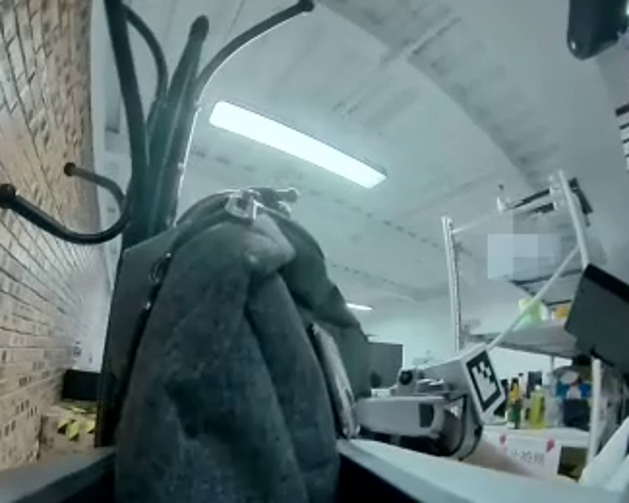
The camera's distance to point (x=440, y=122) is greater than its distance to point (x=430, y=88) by 1.3 ft.
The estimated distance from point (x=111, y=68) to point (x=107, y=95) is 0.8 ft.
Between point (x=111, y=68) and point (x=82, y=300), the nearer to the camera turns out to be point (x=111, y=68).
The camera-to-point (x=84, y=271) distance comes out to 6.1 ft.
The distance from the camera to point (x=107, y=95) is 5.2 ft.
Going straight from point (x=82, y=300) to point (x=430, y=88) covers 9.4 ft.
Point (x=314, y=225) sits 11.1 ft from the camera.
